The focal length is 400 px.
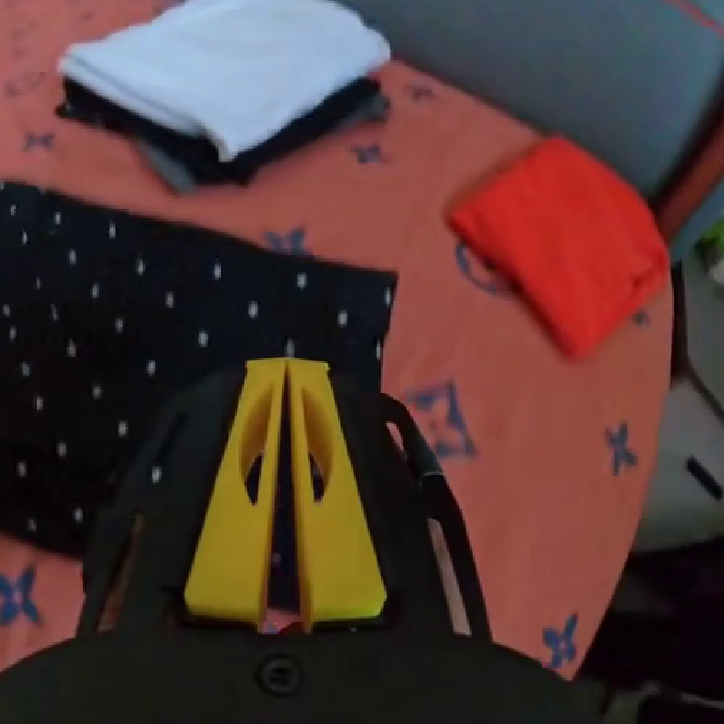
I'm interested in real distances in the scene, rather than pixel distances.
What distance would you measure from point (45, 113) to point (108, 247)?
269mm

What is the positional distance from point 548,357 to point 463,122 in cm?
34.1

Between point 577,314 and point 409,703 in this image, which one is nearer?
point 409,703

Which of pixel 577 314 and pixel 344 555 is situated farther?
pixel 577 314

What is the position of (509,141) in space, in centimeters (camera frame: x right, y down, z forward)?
(21.3, -29.3, 49.4)

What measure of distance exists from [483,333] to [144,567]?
31.6 cm

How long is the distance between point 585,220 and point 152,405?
1.495 feet

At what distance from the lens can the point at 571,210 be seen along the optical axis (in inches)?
15.91

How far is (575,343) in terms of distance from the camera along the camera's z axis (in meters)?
0.34

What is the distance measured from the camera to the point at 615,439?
0.33 meters

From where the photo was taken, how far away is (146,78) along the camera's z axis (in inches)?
11.71

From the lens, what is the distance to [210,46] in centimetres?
33.6

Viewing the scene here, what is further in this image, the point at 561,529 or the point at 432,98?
the point at 432,98

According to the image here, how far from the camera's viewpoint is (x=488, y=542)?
25.8 cm

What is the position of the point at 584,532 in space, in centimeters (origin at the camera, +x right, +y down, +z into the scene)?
(18.0, 12.9, 28.2)

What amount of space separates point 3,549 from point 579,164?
0.69m

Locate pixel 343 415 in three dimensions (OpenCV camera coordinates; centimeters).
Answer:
(-0.4, 1.3, 9.7)

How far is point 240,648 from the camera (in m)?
0.04

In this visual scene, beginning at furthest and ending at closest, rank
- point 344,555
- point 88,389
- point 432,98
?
point 432,98 > point 88,389 > point 344,555

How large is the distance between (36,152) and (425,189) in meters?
0.41

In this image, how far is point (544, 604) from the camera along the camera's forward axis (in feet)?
0.82

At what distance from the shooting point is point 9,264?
0.741 ft

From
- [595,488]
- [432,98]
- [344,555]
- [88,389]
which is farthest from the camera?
[432,98]
